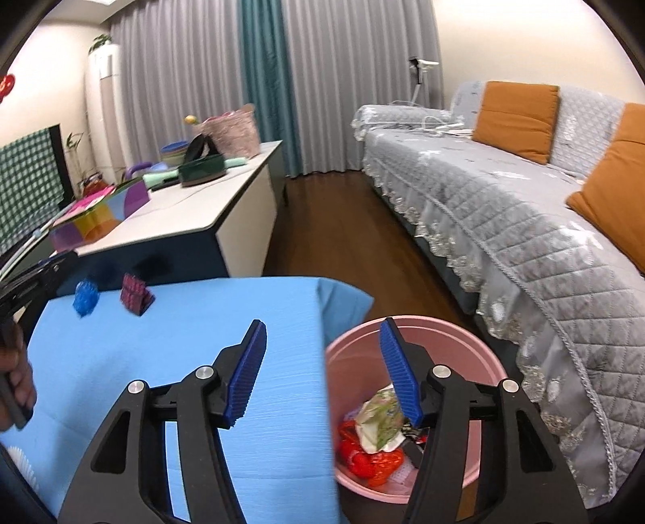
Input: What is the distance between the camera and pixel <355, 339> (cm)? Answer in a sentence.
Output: Pixel <355, 339> lies at roughly 32.2 centimetres from the camera.
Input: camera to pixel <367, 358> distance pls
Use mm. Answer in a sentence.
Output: In camera coordinates, pixel <367, 358> has a depth of 344 millimetres.
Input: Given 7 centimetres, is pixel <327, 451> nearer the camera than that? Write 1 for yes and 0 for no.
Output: 0
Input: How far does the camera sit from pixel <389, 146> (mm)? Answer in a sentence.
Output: The range from the camera to pixel <389, 146> is 1014 millimetres.
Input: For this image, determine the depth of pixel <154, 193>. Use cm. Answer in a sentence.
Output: The z-distance from the camera to pixel <154, 193> is 60.6 centimetres.
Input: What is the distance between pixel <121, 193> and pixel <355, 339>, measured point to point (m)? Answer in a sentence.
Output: Pixel <355, 339> lies at a distance from pixel <121, 193> of about 0.586 metres.
